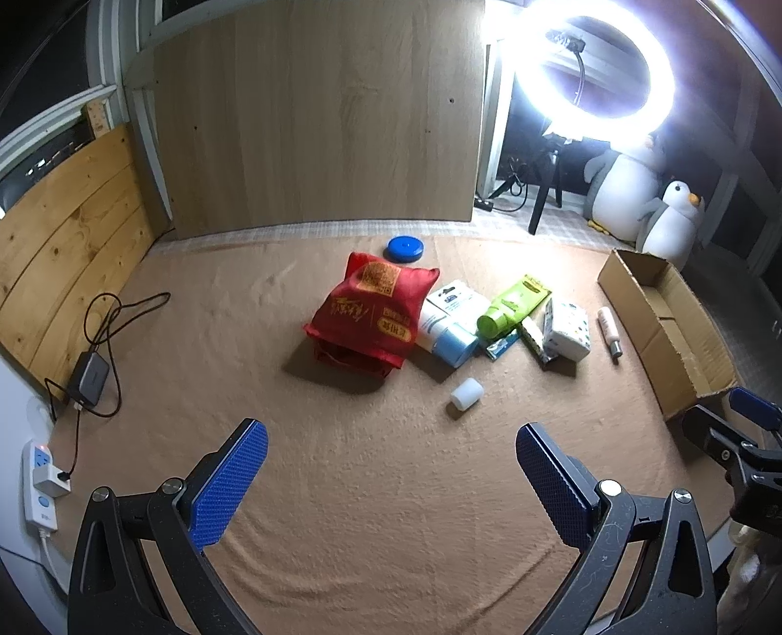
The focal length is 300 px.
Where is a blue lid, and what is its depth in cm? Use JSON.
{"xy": [405, 247], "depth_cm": 40.2}
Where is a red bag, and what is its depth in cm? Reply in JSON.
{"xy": [371, 312], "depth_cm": 27.2}
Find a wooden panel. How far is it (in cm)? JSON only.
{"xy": [318, 116], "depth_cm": 35.6}
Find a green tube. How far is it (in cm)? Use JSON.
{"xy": [513, 305], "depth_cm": 33.0}
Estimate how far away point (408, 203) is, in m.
0.461
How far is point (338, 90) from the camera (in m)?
0.331
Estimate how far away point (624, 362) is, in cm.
30.4
